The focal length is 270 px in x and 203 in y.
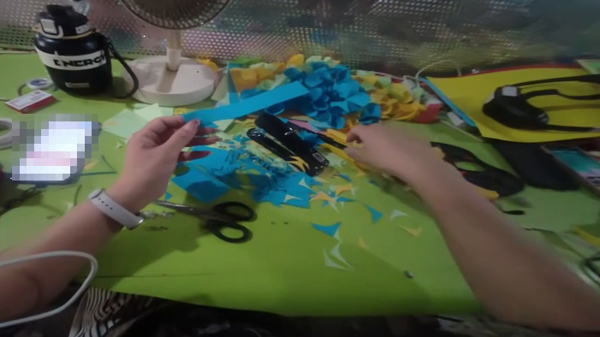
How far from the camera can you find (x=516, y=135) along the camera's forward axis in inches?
26.90

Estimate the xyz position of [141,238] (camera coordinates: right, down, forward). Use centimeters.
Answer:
(-17.7, 11.1, 27.3)

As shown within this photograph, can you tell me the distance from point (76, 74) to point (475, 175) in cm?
70.7

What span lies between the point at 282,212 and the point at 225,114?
0.261 metres

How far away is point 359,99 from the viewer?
0.552 metres

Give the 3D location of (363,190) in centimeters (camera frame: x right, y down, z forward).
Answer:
(8.7, 4.2, 46.1)

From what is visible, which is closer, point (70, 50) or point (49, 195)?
point (49, 195)

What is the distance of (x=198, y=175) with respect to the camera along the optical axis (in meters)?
0.362

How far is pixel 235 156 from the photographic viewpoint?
1.363 feet

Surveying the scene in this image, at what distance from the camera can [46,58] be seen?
1.008 ft

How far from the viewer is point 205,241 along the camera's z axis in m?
0.301

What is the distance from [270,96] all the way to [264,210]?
0.297 metres

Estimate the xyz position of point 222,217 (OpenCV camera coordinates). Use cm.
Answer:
(-9.5, 8.3, 33.1)

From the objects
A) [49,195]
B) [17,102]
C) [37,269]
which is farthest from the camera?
[17,102]

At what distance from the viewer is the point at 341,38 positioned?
0.790m

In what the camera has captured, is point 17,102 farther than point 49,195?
Yes

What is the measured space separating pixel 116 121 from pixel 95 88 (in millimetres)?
99

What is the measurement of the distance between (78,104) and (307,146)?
0.412m

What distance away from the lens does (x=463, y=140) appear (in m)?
0.645

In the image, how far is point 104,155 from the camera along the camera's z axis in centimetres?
33.2

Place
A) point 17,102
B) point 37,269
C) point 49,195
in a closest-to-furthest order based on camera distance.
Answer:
1. point 37,269
2. point 49,195
3. point 17,102

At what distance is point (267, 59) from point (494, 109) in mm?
477
